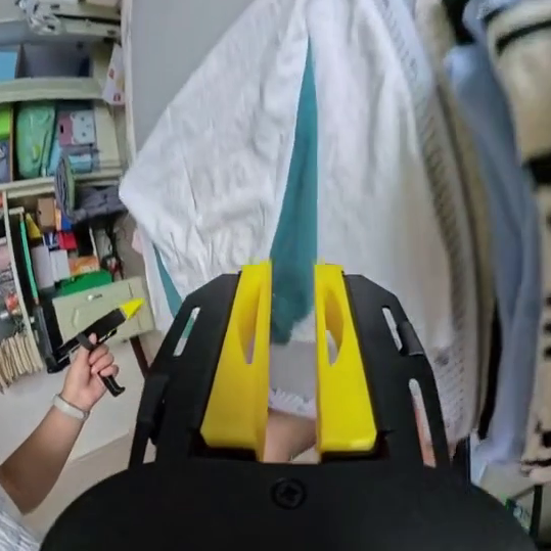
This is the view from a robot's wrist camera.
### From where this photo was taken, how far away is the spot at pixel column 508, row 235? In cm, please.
15.3 centimetres

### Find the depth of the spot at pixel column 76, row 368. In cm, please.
43.9 centimetres

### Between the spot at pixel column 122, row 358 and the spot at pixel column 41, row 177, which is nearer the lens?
the spot at pixel column 41, row 177

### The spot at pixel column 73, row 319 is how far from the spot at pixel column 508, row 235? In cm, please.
206.1 centimetres

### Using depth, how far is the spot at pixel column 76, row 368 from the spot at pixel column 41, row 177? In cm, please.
183.6 centimetres

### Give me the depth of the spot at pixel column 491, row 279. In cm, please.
18.3 centimetres

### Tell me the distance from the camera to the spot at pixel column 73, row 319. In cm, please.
158.6 centimetres

